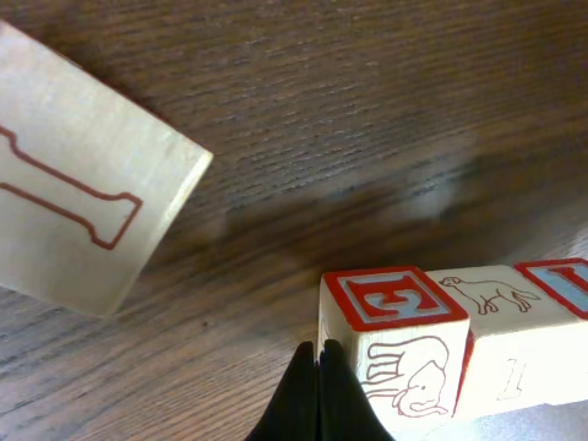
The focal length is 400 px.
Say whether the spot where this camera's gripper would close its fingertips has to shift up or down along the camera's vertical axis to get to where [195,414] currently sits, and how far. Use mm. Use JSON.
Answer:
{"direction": "down", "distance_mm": 19}

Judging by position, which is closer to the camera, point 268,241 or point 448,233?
point 268,241

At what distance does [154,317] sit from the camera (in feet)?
0.322

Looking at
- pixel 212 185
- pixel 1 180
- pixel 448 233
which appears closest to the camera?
pixel 1 180

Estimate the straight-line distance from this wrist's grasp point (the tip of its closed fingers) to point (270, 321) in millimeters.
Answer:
21

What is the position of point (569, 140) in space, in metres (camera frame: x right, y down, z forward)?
(0.101, -0.029, 0.138)

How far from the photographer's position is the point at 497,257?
141 mm

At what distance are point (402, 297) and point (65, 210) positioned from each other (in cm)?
7.5

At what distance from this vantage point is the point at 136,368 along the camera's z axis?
0.100 metres

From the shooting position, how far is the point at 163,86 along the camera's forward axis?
0.084 meters

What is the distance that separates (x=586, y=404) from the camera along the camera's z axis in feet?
0.688

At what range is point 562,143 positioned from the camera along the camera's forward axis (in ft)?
0.450

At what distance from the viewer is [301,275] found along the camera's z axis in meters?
0.110

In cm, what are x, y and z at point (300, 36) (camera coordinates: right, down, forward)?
(0.2, -4.2, 9.2)

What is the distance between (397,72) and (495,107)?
3.9cm

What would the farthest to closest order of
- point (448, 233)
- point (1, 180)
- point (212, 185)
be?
point (448, 233), point (212, 185), point (1, 180)

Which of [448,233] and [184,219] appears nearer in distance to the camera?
[184,219]

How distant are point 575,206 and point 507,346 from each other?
93 mm

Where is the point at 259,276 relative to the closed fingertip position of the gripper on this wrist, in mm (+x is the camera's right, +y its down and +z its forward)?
(-15, -19, 11)

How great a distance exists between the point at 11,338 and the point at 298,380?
2.45 inches

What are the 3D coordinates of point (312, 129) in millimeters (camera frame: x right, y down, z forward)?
(5, -23, 99)

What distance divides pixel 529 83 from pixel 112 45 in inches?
4.72

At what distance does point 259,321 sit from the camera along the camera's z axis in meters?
0.110

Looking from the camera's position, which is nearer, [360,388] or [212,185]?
[360,388]

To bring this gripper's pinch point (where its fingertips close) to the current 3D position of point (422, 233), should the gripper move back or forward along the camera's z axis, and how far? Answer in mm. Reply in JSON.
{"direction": "forward", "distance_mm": 28}

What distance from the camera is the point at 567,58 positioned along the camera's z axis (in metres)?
0.126

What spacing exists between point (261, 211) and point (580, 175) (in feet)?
0.423
